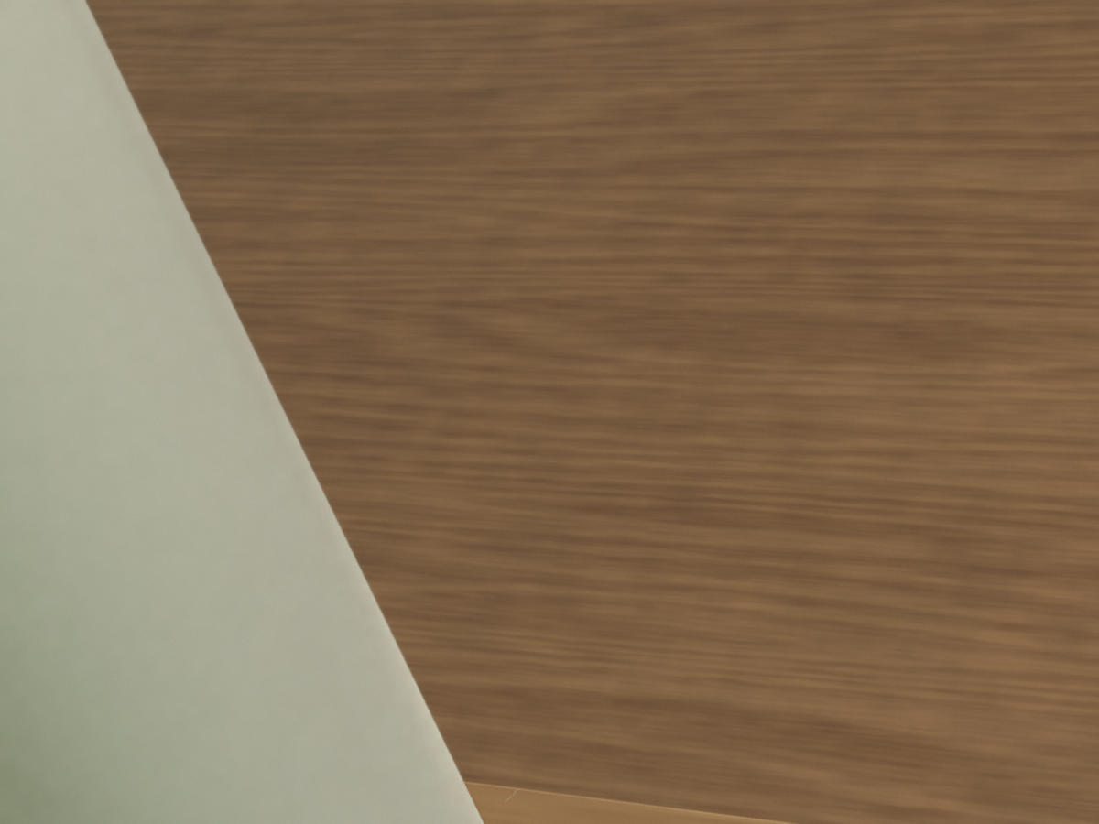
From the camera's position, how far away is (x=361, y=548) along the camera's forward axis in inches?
88.25

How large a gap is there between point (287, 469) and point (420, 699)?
2.31 inches

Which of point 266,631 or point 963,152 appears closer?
point 266,631

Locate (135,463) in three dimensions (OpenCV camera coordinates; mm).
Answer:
(-48, 6, 331)

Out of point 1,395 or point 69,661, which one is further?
point 69,661

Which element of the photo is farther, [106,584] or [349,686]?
[349,686]

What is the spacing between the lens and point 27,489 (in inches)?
12.74

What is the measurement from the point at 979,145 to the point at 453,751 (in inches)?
28.27

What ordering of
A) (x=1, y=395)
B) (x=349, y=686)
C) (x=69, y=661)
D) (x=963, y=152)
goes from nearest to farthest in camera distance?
(x=1, y=395) → (x=69, y=661) → (x=349, y=686) → (x=963, y=152)

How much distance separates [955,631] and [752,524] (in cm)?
20.6

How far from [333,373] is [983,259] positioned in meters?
0.56

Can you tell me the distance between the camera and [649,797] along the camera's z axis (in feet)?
6.42

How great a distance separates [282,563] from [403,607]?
5.995ft

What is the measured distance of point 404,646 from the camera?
2144 millimetres

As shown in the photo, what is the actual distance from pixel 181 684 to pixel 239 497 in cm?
2.4

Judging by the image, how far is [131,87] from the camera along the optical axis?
2871mm

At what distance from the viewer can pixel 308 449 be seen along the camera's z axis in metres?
2.35

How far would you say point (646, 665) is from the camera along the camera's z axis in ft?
6.73

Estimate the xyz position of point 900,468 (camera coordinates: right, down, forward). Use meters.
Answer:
(0.263, 0.042, 2.121)

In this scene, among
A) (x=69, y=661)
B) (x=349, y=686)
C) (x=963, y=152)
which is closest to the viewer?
(x=69, y=661)

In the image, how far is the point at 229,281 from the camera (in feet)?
8.42

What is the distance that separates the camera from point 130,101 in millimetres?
336

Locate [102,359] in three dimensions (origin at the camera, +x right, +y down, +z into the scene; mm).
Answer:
(-51, -6, 323)
